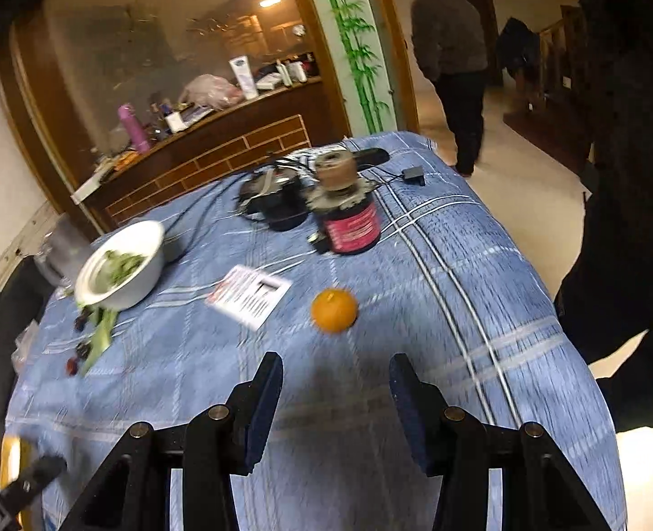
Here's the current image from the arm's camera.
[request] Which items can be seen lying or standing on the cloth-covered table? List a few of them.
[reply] bowl, jar, printed card, round fruit, cables
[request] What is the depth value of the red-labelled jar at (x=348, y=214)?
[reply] 23.2 centimeters
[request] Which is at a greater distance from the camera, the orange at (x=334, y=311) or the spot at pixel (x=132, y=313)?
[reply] the spot at pixel (x=132, y=313)
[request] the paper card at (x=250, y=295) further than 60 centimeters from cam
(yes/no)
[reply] no
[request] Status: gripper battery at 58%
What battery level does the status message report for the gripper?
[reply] The gripper battery is at 58%.
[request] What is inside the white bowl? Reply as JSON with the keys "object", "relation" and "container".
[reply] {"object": "green leaves", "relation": "in", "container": "white bowl"}
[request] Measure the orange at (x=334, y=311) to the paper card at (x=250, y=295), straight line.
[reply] 10.1 centimeters
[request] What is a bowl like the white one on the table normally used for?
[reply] holding or serving food
